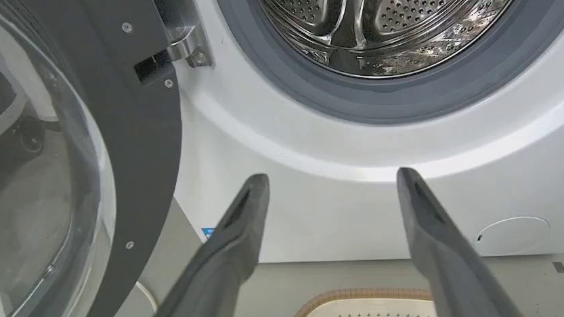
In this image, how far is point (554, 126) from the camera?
32.7 centimetres

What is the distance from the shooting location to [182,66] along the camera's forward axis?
35.8cm

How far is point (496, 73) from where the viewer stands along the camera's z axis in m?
0.315

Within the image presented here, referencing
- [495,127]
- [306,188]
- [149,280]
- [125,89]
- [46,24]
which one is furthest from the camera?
[149,280]

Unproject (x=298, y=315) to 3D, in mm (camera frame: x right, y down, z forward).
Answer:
(20, 185, 393)

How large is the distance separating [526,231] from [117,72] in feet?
1.835

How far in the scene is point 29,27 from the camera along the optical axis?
0.728ft

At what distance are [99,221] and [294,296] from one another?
420 mm

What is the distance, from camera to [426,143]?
15.35 inches

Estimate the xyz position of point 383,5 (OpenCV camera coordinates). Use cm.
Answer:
(20.1, -30.8, 63.7)

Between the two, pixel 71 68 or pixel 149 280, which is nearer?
pixel 71 68

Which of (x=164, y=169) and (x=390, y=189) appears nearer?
(x=164, y=169)

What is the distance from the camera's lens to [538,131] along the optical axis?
339mm

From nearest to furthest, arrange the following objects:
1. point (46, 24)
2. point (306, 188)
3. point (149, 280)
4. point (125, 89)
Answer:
point (46, 24) → point (125, 89) → point (306, 188) → point (149, 280)

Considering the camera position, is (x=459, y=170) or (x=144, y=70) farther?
(x=459, y=170)

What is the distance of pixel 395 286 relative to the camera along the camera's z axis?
0.543 m

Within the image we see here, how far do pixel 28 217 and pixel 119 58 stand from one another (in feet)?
0.455

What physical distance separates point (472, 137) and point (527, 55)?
0.361 feet

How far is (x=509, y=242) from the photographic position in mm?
483

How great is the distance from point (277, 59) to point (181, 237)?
1.589 ft

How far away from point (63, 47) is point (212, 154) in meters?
0.207

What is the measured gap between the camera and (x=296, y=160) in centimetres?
42.4

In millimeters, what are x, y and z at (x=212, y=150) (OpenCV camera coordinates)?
(-84, -10, 419)
